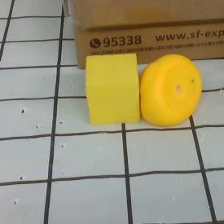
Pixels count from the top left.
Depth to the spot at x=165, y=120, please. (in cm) The depth is 33.1 cm.
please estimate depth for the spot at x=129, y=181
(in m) It's roughly 0.306 m from the lens.
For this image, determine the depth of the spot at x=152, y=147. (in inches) That's 12.9 in.
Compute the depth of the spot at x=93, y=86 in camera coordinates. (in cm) It's about 32.5 cm away.
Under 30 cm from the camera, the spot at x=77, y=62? no
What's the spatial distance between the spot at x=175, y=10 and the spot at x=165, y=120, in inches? Roughly 3.4 in in a straight line.
